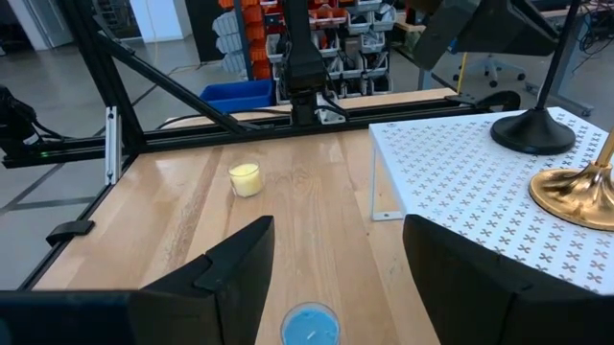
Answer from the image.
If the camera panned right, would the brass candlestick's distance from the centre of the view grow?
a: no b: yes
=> a: no
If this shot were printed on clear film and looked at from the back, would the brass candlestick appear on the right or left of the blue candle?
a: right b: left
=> b: left
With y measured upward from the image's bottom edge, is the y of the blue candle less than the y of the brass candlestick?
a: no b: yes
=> b: yes
